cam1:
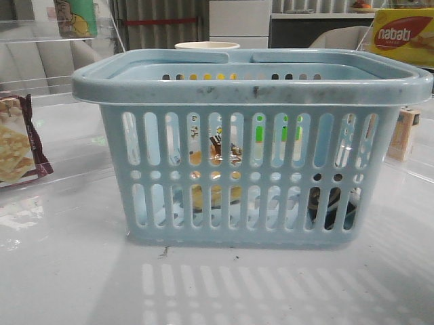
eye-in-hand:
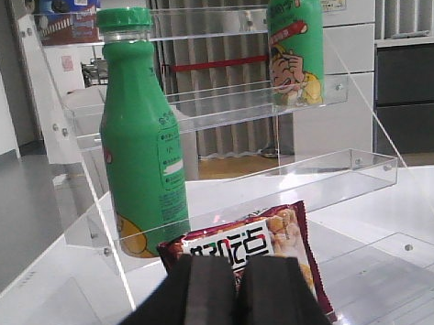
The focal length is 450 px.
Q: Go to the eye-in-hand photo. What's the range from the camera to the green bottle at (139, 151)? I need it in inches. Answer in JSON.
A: {"value_in": 14.3}
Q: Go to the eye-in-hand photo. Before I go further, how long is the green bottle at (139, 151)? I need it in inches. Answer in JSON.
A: {"value_in": 7.9}
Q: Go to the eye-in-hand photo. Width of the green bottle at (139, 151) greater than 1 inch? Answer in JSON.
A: {"value": true}
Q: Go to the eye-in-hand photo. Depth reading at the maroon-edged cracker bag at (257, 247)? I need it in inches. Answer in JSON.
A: {"value_in": 15.2}
